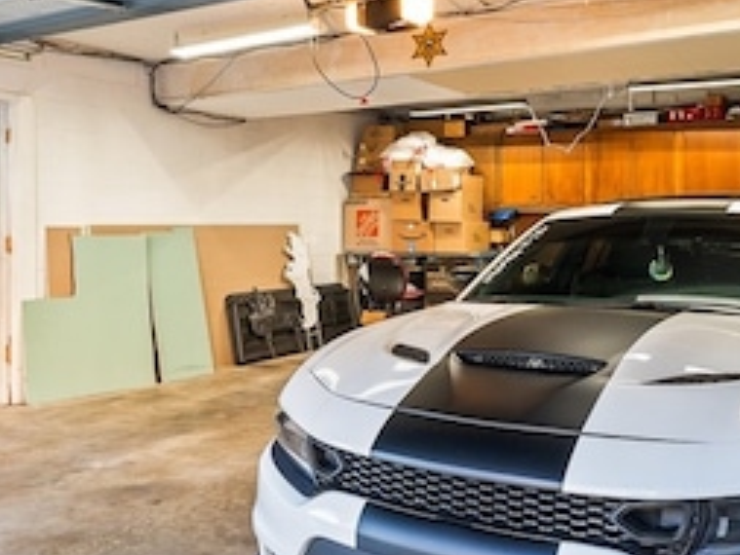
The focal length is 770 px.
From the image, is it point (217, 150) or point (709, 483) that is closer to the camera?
point (709, 483)

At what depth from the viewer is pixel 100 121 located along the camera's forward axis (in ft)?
20.5

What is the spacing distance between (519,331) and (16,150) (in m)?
4.78

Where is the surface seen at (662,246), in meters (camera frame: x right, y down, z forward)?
(1.03, -0.11, 2.68)

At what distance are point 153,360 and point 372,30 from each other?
3.49m

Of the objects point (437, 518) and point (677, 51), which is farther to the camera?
point (677, 51)

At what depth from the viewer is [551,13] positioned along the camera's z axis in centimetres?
458

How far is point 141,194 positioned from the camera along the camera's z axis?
261 inches

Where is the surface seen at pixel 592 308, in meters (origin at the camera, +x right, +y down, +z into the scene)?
(0.70, 0.09, 2.42)

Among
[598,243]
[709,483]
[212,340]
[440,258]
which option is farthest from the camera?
[440,258]

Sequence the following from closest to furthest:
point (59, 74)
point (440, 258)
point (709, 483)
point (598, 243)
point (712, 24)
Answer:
point (709, 483), point (598, 243), point (712, 24), point (59, 74), point (440, 258)

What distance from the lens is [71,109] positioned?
19.8 feet

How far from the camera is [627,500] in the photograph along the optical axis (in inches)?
56.8

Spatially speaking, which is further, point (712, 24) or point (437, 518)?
point (712, 24)

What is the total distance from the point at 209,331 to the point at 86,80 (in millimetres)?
2402

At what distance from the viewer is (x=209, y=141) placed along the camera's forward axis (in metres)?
7.24

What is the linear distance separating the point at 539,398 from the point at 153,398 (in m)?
4.71

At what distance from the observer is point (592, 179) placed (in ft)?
27.2

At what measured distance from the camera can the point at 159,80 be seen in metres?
6.54

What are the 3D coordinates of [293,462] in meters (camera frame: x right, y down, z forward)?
(-0.19, 0.47, 2.02)

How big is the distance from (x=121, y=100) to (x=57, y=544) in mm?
4190

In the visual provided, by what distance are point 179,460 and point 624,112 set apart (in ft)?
19.8

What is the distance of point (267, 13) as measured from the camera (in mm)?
5008
